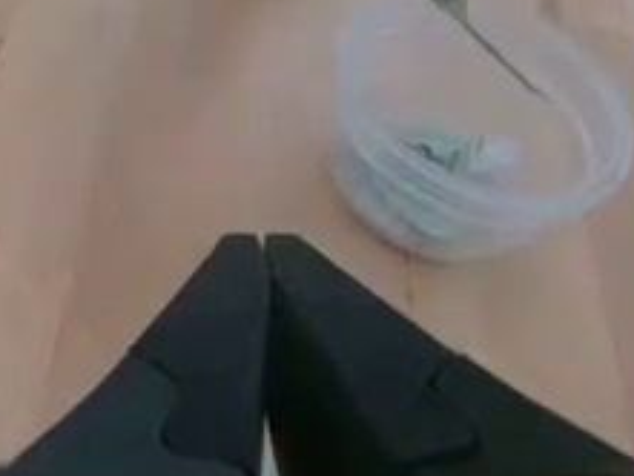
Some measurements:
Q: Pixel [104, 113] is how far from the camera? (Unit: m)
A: 0.337
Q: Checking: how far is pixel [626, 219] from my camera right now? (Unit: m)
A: 0.392
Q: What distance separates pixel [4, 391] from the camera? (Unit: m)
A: 0.262
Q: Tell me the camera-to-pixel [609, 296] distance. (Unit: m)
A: 0.362
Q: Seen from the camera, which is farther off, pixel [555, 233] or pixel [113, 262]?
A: pixel [555, 233]
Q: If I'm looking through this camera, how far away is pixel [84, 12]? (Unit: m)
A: 0.366
